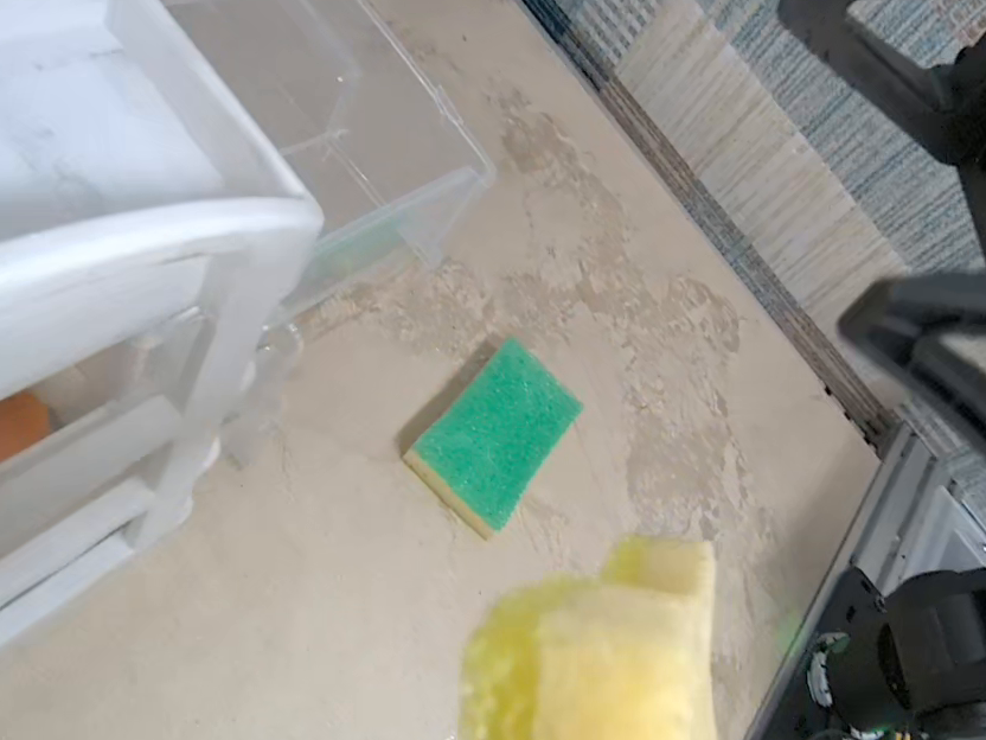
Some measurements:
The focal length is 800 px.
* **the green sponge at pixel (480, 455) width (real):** 2.5 inches
